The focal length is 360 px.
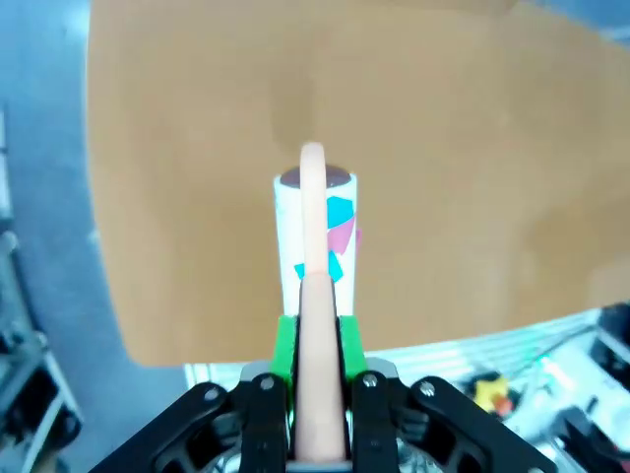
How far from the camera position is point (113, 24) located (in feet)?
1.128

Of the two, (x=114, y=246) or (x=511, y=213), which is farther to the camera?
(x=511, y=213)

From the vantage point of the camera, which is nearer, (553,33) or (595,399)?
(553,33)

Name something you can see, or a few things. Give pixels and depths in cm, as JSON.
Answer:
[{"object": "reddish-brown table", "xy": [472, 147], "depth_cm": 46.5}]

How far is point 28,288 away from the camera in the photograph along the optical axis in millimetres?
1273

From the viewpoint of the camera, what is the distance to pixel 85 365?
1439 millimetres

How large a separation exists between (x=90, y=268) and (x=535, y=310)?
1.551 m

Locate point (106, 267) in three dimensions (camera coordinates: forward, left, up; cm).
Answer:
(43.6, 28.6, -3.5)

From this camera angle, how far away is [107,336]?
1410 mm

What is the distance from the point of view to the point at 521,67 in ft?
1.431

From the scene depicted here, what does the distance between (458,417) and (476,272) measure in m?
0.495

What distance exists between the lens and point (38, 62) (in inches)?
38.84

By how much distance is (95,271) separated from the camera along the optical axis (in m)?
1.314

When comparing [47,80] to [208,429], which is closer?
[208,429]

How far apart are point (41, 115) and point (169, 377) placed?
1.303m

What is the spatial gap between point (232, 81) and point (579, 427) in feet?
4.894

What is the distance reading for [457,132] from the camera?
0.455 m

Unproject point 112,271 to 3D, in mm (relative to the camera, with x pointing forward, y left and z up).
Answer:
(440, 279, -41)
